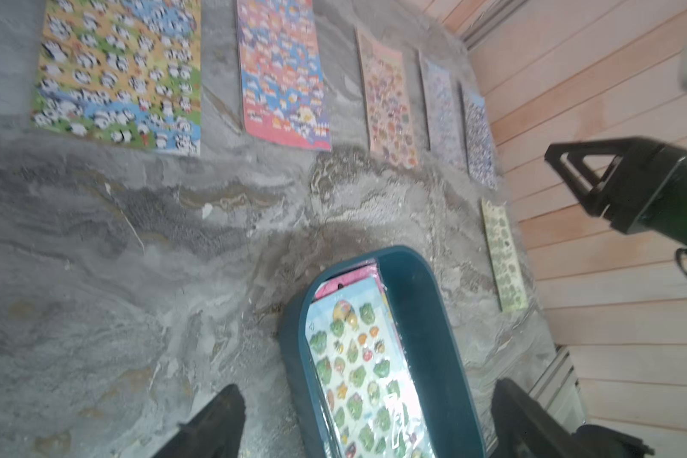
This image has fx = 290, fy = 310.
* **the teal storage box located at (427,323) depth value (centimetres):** 30.4
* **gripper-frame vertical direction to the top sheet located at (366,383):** down
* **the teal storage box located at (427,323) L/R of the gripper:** right
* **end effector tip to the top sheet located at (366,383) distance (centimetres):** 18.9
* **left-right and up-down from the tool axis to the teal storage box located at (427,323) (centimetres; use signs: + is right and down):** (6.2, 13.1)
